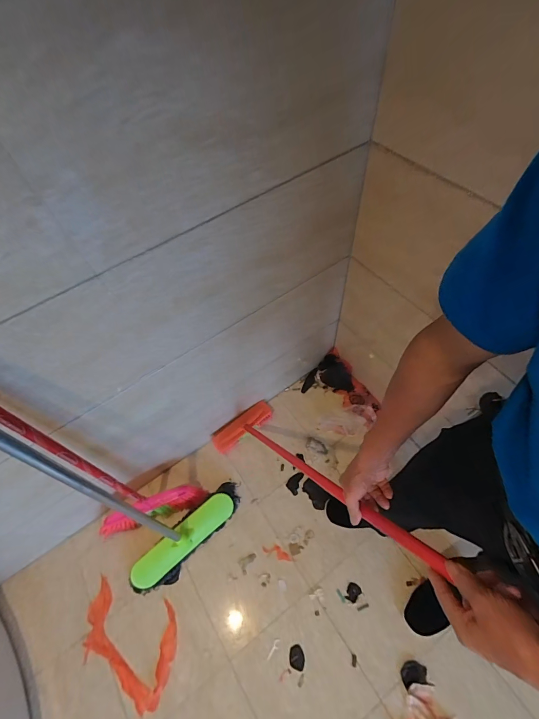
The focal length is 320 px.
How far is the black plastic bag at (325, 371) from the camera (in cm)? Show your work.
Opposite edges: (300, 389), (354, 388)
Physical span ≈ 22.9 cm
Span in pixels = √((354 − 300)² + (389 − 388)²) = 54 px
Depth = focal length × physical span / span in pixels = 320 × 22.9 / 54 = 135.7 cm
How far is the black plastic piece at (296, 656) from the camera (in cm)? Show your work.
Opposite edges: (297, 643), (297, 671)
Physical span ≈ 8.3 cm
Span in pixels = 671 − 643 = 28 px
Depth = focal length × physical span / span in pixels = 320 × 8.3 / 28 = 94.9 cm
